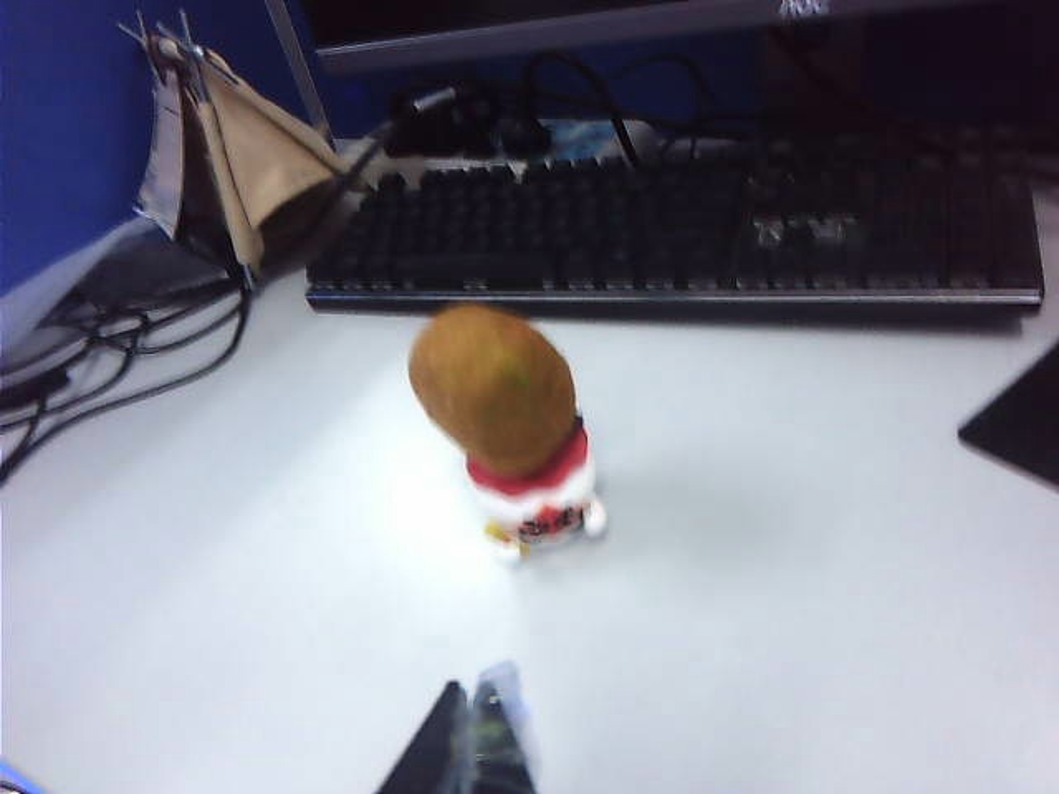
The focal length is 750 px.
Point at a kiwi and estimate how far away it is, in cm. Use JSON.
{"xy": [487, 376], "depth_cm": 24.9}
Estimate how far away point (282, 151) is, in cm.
53.1
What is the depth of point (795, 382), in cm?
37.4
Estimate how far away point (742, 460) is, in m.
0.34
